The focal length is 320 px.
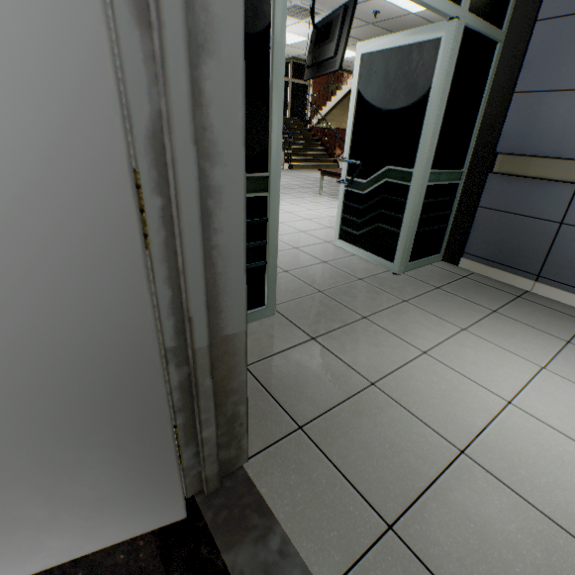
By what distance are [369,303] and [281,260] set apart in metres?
1.12

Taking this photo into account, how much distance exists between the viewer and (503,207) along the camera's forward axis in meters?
2.95

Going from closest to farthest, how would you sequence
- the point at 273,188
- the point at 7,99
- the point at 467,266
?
the point at 7,99 → the point at 273,188 → the point at 467,266

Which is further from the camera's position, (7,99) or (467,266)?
(467,266)

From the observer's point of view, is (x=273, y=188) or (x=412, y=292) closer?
(x=273, y=188)

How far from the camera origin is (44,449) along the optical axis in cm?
77

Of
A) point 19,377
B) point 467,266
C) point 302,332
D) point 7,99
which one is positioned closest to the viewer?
point 7,99

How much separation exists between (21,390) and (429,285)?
9.58 ft

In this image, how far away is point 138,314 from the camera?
708 mm

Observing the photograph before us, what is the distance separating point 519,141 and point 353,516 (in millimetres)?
3228

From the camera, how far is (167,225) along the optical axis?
729mm

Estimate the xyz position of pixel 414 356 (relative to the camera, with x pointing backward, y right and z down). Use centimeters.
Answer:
(-193, 79, 43)

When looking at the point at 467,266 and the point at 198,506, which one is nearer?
the point at 198,506

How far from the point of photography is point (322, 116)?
13.0 m

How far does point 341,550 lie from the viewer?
3.28ft

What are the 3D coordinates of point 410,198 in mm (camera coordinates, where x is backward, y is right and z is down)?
(-2801, 1099, -790)

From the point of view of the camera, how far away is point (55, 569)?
0.94m

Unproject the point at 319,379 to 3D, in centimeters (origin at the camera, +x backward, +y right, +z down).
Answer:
(-171, 18, 50)

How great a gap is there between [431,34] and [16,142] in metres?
2.93

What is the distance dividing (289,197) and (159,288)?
6.05 metres

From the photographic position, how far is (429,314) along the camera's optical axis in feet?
7.93

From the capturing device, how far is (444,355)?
195 cm

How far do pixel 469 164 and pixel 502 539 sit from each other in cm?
311
